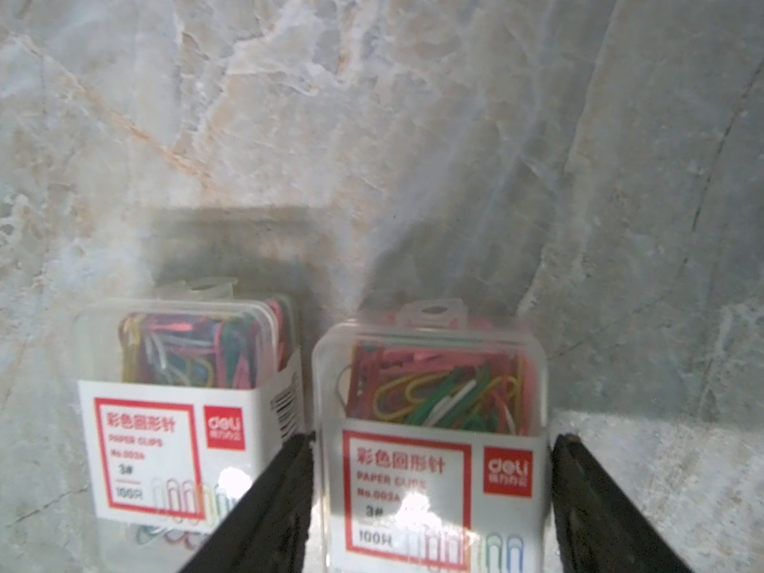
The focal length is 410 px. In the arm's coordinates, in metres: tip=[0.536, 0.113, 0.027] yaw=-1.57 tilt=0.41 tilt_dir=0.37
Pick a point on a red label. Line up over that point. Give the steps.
Red label: at (508, 469)
Going straight down, the gripper lands at: (426, 461)
Gap right in the image ≈ 0.018 m
Gap up in the image ≈ 0.005 m
Image right, in the arm's axes = (cos(yaw), sin(yaw)) = (cos(-1.57), sin(-1.57)) = (0.001, -1.000)
Image up, in the arm's axes = (-sin(yaw), cos(yaw)) = (1.000, 0.001)
Move = gap right × image right + gap up × image up = 0.018 × (0.001, -1.000) + 0.005 × (1.000, 0.001) = (0.005, -0.018) m
Target = tip + move = (0.536, 0.113) + (0.005, -0.018) = (0.541, 0.095) m
Distance to move = √(0.005² + (-0.018)²) = 0.019 m
Lined up before moving (within 0.02 m)? 0.019 < 0.02, so yes
